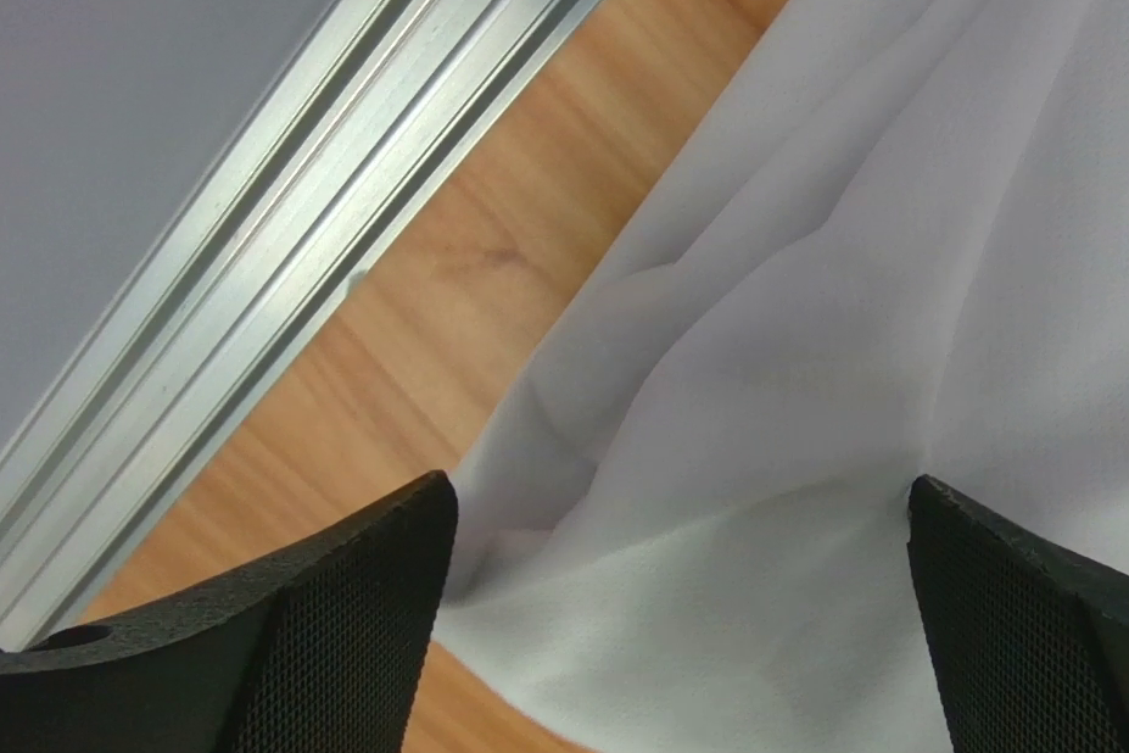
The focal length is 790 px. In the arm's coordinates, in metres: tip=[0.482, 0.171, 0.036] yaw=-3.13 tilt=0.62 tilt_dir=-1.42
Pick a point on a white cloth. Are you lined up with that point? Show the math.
White cloth: pixel (1032, 252)
Where the gripper would land if it went straight down: (679, 499)
Offset right in the picture ≈ 0.061 m
Offset up in the picture ≈ 0.046 m
Picture right, in the arm's axes = (cos(yaw), sin(yaw)) = (cos(-3.13), sin(-3.13)) = (-1.000, -0.012)
Picture up, in the arm's axes = (-sin(yaw), cos(yaw)) = (0.012, -1.000)
Move = offset right × picture right + offset up × picture up = 0.061 × (-1.000, -0.012) + 0.046 × (0.012, -1.000) = (-0.060, -0.047) m
Target = tip + move = (0.482, 0.171) + (-0.060, -0.047) = (0.422, 0.124) m
Distance to move = √((-0.060)² + (-0.047)²) = 0.076 m
Lined up (within 0.02 m)? 0.076 ≥ 0.02, so no
